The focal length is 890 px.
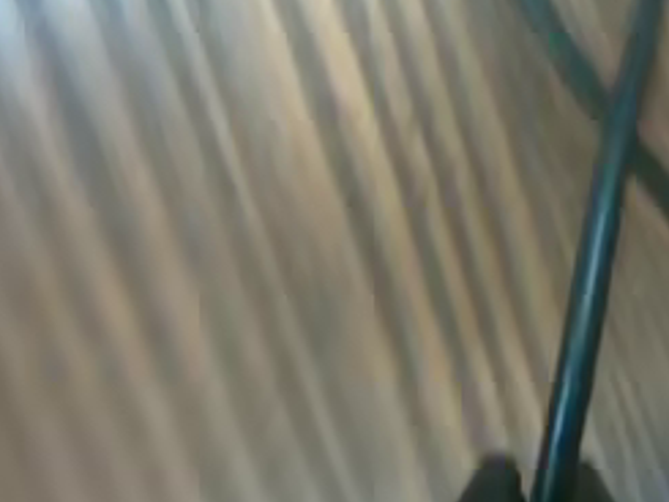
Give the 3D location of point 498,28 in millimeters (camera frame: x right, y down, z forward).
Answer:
(21, -28, 109)

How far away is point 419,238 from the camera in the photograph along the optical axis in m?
0.118

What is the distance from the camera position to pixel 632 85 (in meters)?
0.107

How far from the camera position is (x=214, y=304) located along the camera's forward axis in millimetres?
128

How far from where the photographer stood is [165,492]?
0.136 m

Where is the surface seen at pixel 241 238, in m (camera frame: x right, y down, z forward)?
(-0.012, -0.002, 0.125)

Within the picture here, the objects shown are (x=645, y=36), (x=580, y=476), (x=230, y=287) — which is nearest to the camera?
(x=580, y=476)

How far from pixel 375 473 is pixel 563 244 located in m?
0.042

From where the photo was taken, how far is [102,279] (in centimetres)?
13.1

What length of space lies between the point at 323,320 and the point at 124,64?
0.140 ft

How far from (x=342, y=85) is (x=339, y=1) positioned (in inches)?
0.43

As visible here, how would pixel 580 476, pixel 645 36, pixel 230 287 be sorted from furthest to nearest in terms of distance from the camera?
pixel 230 287 → pixel 645 36 → pixel 580 476

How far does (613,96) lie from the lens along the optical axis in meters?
0.108

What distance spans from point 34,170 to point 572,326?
7.5 cm

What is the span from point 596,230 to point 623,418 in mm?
27

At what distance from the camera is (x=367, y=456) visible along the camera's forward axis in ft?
0.417

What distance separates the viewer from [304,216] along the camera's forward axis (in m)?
0.122

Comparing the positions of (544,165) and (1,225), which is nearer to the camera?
(544,165)

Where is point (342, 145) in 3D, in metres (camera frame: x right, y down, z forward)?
(0.001, -0.014, 0.118)

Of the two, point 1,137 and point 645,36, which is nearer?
point 645,36

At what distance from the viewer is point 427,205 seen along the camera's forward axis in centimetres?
11.7

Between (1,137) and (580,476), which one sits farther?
(1,137)
